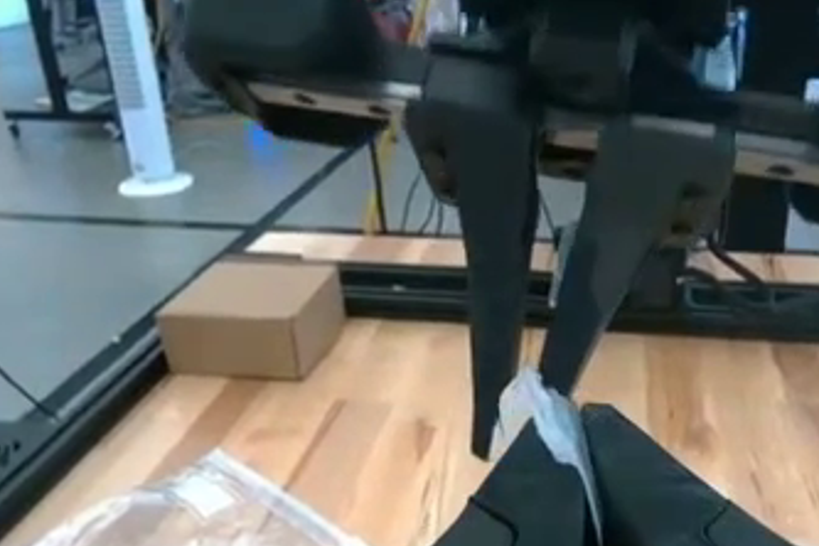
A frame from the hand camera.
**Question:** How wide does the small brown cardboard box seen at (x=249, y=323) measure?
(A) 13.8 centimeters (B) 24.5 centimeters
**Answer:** A

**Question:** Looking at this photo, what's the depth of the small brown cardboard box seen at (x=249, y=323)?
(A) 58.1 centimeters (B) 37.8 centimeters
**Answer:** A

